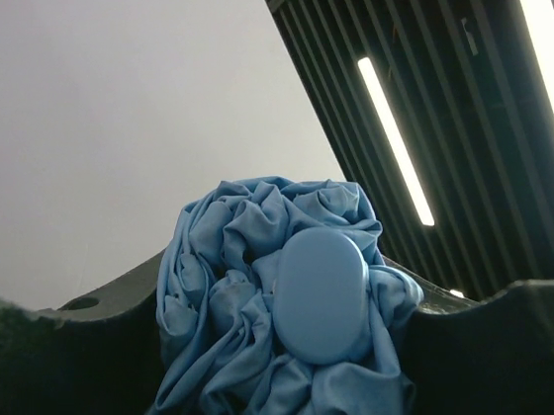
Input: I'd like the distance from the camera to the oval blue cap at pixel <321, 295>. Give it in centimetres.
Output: 7.7 centimetres
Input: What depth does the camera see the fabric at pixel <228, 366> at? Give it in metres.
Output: 0.073 metres
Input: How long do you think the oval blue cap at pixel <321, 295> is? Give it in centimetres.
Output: 2.7 centimetres
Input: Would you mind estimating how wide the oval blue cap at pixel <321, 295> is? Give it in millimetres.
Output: 19 millimetres
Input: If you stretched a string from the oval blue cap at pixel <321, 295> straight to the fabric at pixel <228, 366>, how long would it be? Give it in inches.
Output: 0.9 inches
